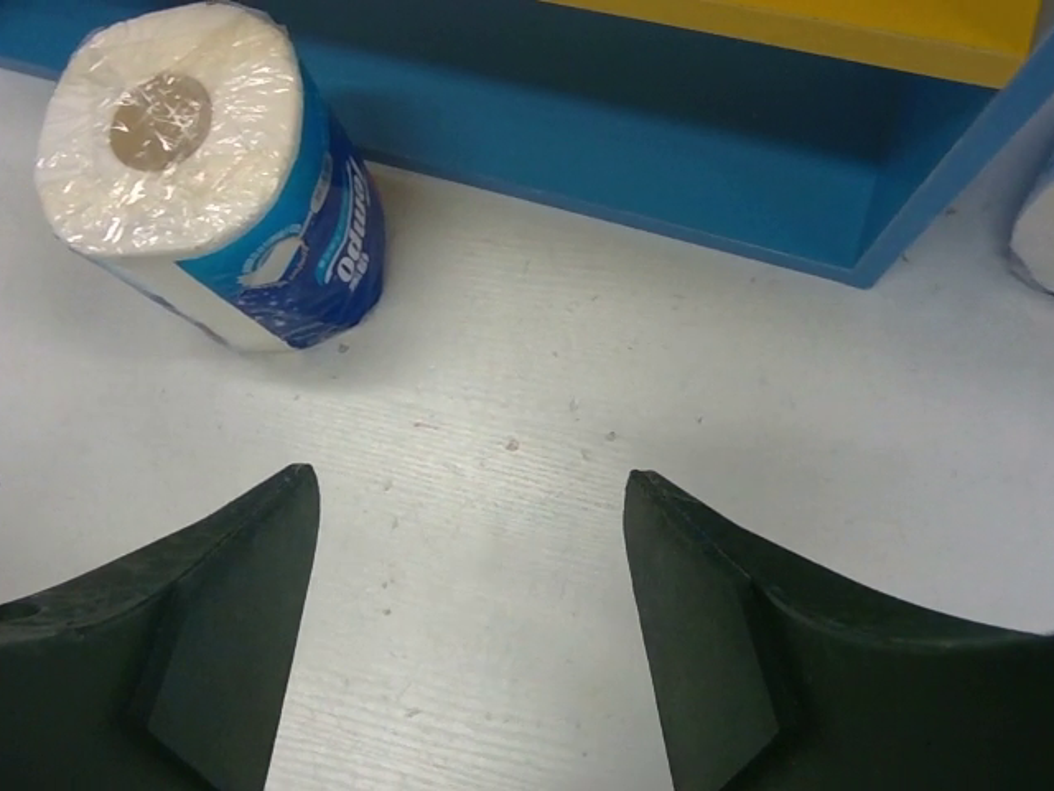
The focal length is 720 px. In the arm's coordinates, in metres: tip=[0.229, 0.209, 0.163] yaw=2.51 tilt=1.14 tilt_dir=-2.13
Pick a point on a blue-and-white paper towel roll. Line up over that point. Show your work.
Blue-and-white paper towel roll: at (205, 185)
Spot straight below the gripper: (537, 535)
Gap right in the picture ≈ -0.101 m
Gap up in the picture ≈ 0.111 m
Picture right, in the arm's axes = (cos(yaw), sin(yaw)) = (cos(2.51), sin(2.51)) = (-0.807, 0.590)
Picture up, in the arm's axes = (-sin(yaw), cos(yaw)) = (-0.590, -0.807)
Move = gap right · picture right + gap up · picture up = -0.101 · (-0.807, 0.590) + 0.111 · (-0.590, -0.807) = (0.016, -0.149) m
Target = tip + move = (0.229, 0.209) + (0.016, -0.149) = (0.245, 0.060) m
Distance to move = √(0.016² + (-0.149)²) = 0.150 m
Lined up before moving (within 0.02 m)? 0.150 ≥ 0.02, so no
